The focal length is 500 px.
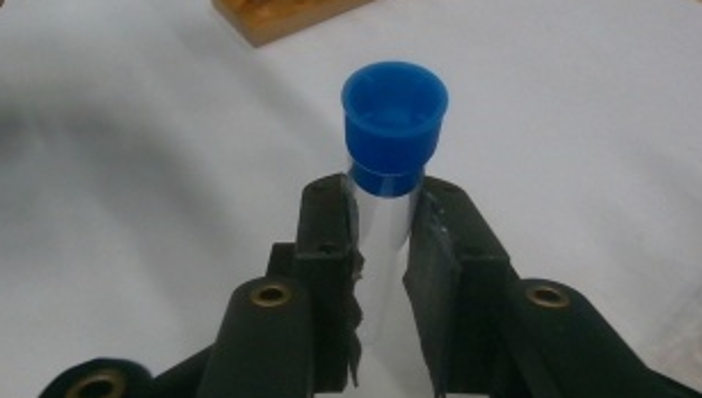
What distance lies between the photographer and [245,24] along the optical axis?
1.083 feet

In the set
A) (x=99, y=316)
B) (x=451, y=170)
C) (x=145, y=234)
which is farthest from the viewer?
(x=451, y=170)

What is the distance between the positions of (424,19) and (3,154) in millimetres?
284

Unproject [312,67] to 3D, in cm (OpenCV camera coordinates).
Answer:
(-2.5, -8.6, 32.3)

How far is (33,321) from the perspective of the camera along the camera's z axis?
0.695 ft

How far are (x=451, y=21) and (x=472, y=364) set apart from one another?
31.8cm

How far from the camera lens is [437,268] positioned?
0.282 feet

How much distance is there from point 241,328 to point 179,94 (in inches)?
10.68

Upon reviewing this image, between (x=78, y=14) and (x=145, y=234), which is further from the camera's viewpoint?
(x=78, y=14)

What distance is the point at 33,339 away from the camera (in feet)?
0.679

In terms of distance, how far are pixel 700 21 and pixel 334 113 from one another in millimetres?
274

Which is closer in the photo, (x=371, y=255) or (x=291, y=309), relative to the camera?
(x=291, y=309)

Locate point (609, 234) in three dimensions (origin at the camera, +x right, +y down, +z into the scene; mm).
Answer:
(125, 17, 246)

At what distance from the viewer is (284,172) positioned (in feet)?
0.877

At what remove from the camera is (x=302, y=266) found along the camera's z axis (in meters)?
0.077

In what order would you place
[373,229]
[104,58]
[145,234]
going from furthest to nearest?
[104,58], [145,234], [373,229]

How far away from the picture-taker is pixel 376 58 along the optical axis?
0.329m

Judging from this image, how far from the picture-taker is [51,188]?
25.8 centimetres

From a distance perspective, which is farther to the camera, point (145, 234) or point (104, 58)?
point (104, 58)

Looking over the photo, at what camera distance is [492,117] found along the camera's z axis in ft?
0.969

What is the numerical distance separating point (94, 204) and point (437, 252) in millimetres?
222

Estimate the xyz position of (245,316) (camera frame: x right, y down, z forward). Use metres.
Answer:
(-0.014, 0.016, 0.067)

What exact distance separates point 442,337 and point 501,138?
222 mm
